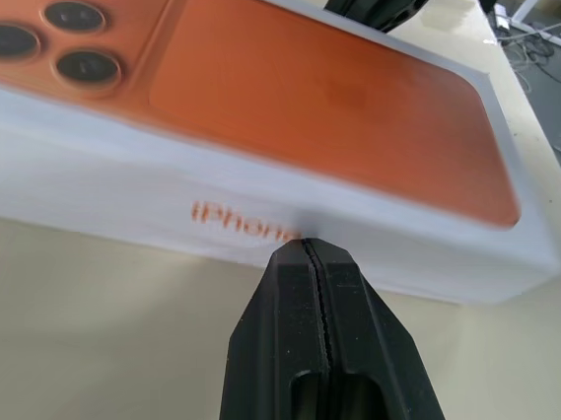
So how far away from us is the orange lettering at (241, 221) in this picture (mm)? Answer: The depth is 96mm.
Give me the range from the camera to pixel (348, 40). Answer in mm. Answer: Close to 137mm.
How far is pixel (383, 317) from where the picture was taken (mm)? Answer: That's 66mm.
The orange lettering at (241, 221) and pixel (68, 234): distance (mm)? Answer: That's roughly 54mm.
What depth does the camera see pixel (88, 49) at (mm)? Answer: Its depth is about 94mm.
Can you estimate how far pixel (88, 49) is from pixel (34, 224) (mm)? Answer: Best guess: 50mm.
